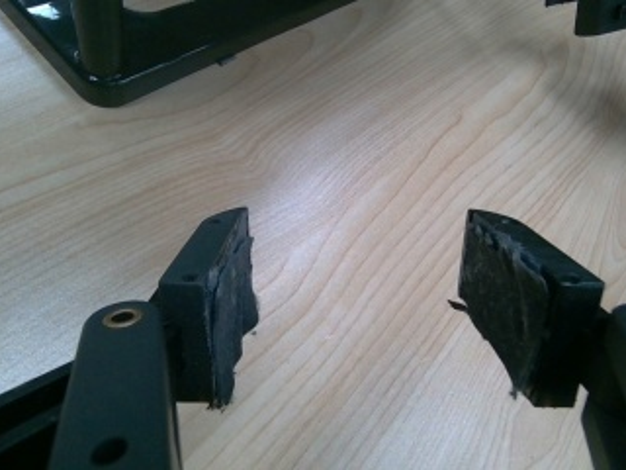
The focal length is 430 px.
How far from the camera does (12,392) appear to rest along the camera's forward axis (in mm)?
61

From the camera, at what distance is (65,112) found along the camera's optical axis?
0.562ft

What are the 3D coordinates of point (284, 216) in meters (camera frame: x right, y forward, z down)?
(-0.012, 0.188, -0.008)

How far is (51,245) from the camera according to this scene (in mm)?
149

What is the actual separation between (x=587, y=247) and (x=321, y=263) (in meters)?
0.177

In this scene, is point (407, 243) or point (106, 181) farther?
point (407, 243)

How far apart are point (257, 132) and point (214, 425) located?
12.8 centimetres

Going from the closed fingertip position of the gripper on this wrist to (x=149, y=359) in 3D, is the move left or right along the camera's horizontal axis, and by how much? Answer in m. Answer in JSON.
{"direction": "left", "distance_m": 0.033}

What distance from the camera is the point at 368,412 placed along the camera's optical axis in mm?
164

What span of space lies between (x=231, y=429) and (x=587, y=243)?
233 mm

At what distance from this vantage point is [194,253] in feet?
0.260

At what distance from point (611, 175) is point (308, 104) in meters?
0.229

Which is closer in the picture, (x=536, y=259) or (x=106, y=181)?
(x=536, y=259)

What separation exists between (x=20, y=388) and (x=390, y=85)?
9.32 inches

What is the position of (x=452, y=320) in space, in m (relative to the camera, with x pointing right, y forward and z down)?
(0.065, 0.197, 0.040)

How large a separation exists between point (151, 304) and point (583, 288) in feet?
0.230

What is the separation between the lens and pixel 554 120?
0.984ft

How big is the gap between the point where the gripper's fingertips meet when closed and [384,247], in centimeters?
9.2

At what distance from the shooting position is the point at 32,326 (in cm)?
13.7

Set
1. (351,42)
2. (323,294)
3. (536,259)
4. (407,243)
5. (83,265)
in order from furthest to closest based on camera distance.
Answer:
(351,42) → (407,243) → (323,294) → (83,265) → (536,259)

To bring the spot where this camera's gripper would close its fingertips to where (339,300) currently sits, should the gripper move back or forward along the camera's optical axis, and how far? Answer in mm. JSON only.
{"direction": "forward", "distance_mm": 69}

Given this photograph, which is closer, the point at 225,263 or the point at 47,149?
the point at 225,263

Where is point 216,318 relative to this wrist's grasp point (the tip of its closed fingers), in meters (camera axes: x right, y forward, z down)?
(-0.027, -0.037, 0.013)

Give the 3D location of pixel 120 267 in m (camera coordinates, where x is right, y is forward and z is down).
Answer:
(-0.070, 0.154, 0.012)

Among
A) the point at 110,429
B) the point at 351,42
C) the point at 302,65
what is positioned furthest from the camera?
the point at 351,42

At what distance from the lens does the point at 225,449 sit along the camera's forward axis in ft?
0.466

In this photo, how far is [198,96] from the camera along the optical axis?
0.649 ft
